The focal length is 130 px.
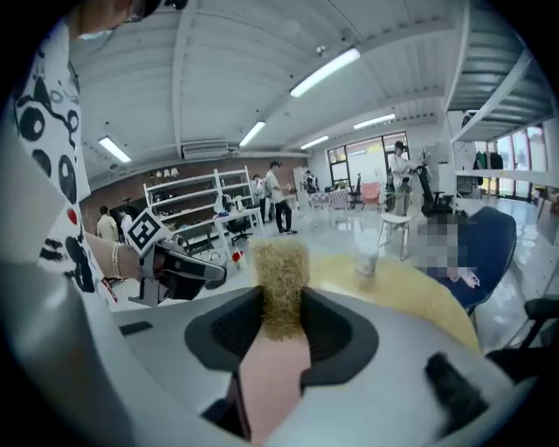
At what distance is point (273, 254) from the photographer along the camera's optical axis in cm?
10.5

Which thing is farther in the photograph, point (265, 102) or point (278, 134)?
point (278, 134)

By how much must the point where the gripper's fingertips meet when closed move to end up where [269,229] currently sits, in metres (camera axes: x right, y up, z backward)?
(-0.368, -0.114, -3.728)

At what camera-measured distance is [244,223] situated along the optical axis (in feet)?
10.07

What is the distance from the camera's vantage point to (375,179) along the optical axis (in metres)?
4.14

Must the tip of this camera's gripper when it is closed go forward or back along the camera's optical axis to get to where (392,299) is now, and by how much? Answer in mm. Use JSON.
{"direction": "forward", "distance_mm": 120}

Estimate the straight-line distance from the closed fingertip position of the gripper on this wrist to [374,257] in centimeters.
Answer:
32.6

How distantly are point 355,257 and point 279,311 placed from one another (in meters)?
0.35

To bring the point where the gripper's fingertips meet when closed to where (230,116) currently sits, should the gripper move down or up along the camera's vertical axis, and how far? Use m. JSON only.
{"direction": "up", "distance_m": 2.549}

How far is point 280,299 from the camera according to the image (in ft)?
0.32

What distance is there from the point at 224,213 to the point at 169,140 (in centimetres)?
258.5

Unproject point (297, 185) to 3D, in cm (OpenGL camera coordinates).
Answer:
(63.9, 160.5, -541.7)

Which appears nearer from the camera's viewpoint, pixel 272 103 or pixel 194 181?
pixel 272 103

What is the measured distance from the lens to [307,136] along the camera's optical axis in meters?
4.19

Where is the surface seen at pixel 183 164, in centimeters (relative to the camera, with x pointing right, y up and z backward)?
(-298.5, 179.1, -325.8)

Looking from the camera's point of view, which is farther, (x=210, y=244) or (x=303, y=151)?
(x=303, y=151)

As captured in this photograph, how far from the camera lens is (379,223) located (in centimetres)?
269.8

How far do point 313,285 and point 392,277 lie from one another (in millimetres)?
230

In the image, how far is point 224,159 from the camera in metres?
3.97

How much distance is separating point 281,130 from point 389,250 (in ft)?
13.86

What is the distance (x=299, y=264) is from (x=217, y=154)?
4.64m

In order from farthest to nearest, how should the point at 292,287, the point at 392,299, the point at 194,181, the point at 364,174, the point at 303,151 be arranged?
the point at 303,151, the point at 364,174, the point at 194,181, the point at 392,299, the point at 292,287

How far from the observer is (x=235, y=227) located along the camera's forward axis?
2.98 meters

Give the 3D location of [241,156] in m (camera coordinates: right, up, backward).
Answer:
(-1.400, 2.299, -4.140)

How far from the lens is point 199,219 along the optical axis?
3591mm

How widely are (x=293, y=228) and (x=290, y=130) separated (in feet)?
10.28

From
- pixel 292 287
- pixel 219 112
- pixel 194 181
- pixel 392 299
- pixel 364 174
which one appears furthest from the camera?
pixel 364 174
